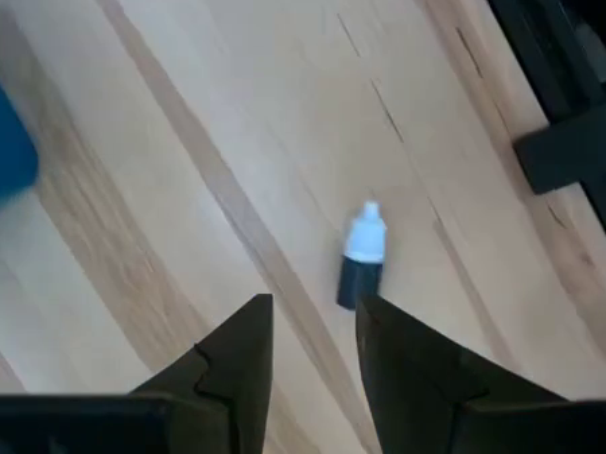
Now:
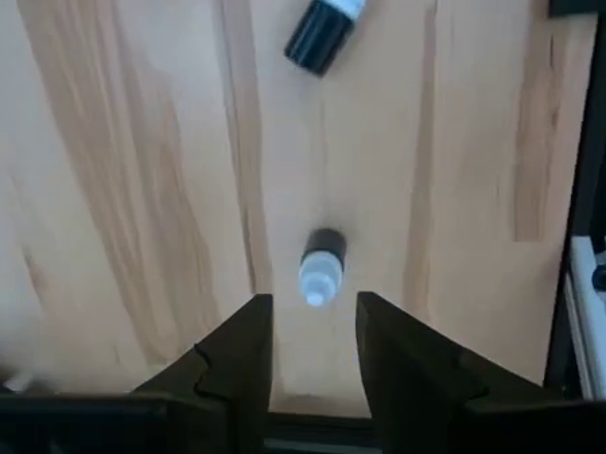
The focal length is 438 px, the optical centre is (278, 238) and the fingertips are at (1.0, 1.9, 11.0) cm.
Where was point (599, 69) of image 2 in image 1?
[604, 214]
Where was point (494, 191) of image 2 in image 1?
[570, 335]
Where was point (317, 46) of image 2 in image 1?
[363, 292]
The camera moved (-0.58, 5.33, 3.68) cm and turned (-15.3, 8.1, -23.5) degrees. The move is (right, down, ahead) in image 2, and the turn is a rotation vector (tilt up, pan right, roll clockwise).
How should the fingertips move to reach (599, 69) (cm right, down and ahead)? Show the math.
Match in image 1: (604, 214)
Lens distortion: small
Corrected for the turn = (604, 214) rotated by (15.3, -8.1, 23.5) degrees = (527, 216)
Parallax in y = 216 - 69 = 147 px
Pixels from centre = 216 - 238 = -22 px
Depth = (focal length * move down - pixels from centre * move ahead) / parallax = (438 * 5.33 - (-22) * 3.68) / 147 = (2334.54 - (-80.96)) / 147 = 2415.5 / 147 = 16.4 cm
Right of the camera ~ 12.2 cm
Down from the camera ~ -6.4 cm
From the fingertips = (right, down, depth) - fingertips = (12.2, -6.4, 16.4) - (1.0, 1.9, 11.0) = (11.2, -8.3, 5.4) cm
Would closing now pinch that exact spot? no
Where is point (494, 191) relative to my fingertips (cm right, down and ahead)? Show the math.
Match in image 1: (570, 335)
Lens distortion: small
Corrected for the turn = (570, 335) rotated by (15.3, -8.1, 23.5) degrees = (445, 300)
Parallax in y = 300 - 191 = 109 px
Pixels from centre = 300 - 238 = 62 px
Depth = (focal length * move down - pixels from centre * move ahead) / parallax = (438 * 5.33 - 62 * 3.68) / 109 = (2334.54 - 228.16) / 109 = 2106.38 / 109 = 19.3 cm
Right of the camera = (x - centre x) * depth / focal length = (494 - 278) * 19.3 / 438 = 9.5 cm
Down from the camera = (y - centre y) * depth / focal length = (191 - 238) * 19.3 / 438 = -2.1 cm
From the fingertips = (right, down, depth) - fingertips = (9.5, -2.1, 19.3) - (1.0, 1.9, 11.0) = (8.5, -4.0, 8.3) cm
Would closing now pinch that exact spot? no
